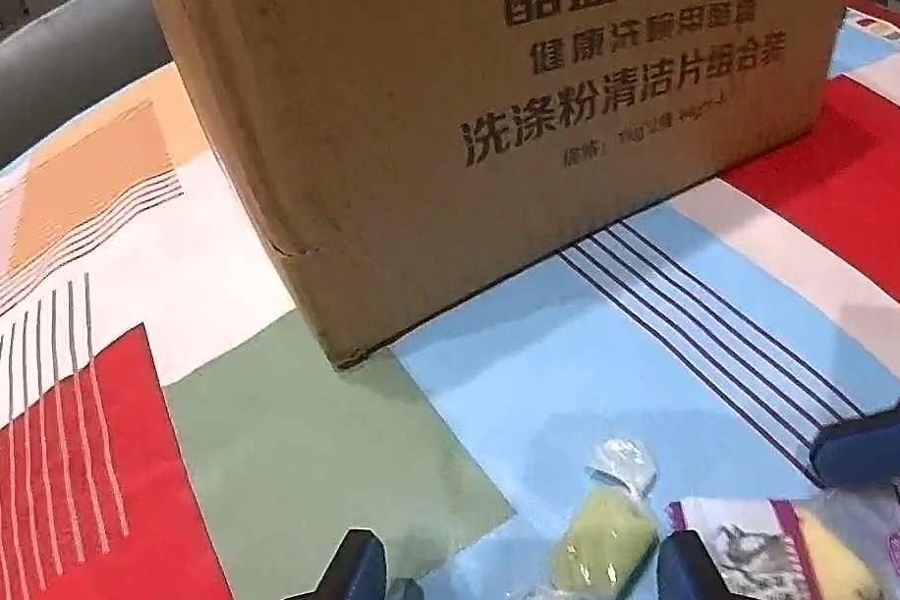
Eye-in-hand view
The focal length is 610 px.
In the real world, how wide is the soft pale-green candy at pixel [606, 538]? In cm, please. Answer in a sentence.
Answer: The breadth of the soft pale-green candy at pixel [606, 538] is about 1.8 cm.
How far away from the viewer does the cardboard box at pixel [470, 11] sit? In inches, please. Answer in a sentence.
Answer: Looking through the camera, the cardboard box at pixel [470, 11] is about 4.6 in away.
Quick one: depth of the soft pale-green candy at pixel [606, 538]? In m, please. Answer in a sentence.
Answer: The camera is separated from the soft pale-green candy at pixel [606, 538] by 0.129 m.
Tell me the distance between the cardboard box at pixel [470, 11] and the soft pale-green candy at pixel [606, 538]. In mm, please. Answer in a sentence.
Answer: The segment joining the cardboard box at pixel [470, 11] and the soft pale-green candy at pixel [606, 538] has a length of 122 mm.
